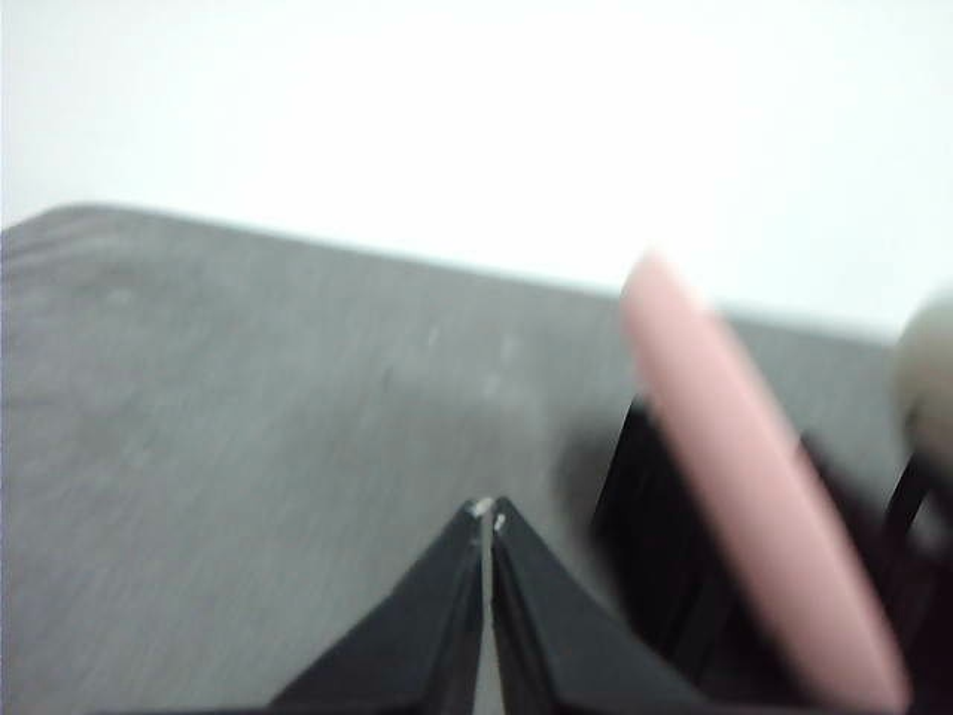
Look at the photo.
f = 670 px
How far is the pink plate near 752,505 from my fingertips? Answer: 0.12 metres
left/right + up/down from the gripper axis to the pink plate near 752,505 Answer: 0.08 metres to the right; 0.04 metres down
